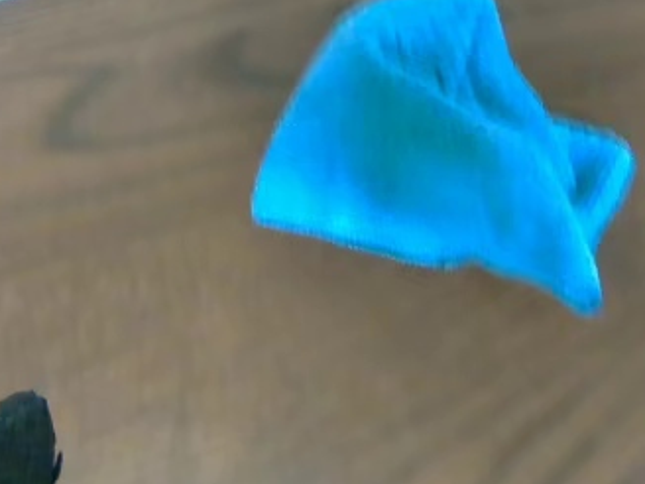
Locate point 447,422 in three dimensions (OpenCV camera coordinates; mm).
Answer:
(57, 82, 291)

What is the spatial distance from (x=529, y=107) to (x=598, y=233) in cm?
6.9

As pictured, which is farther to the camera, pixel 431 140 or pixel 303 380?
pixel 303 380

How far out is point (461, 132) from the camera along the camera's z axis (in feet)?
0.856

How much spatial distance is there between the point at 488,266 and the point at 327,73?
0.120 m

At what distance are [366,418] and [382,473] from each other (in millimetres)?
25

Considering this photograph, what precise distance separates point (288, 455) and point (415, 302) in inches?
3.58

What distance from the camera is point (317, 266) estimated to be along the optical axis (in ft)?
1.021

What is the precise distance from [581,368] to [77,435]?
0.232m

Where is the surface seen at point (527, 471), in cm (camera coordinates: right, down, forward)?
(9.3, 10.3, 28.5)

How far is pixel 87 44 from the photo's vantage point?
34.7 cm

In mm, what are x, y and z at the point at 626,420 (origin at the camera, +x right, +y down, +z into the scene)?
(140, 82, 289)

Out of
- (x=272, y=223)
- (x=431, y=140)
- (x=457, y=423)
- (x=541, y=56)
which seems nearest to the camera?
(x=431, y=140)

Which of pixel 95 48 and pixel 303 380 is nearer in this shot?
pixel 303 380

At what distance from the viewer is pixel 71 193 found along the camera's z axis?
32.4 cm

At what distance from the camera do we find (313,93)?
29.1cm

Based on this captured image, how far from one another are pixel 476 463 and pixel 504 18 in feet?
0.765

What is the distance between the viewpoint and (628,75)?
1.096 ft

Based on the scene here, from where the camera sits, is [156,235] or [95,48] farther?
[95,48]

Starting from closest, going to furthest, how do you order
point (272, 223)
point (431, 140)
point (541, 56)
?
point (431, 140) → point (272, 223) → point (541, 56)

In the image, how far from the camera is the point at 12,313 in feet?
1.014

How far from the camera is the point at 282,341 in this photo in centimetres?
30.2

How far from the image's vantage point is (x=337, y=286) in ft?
1.012
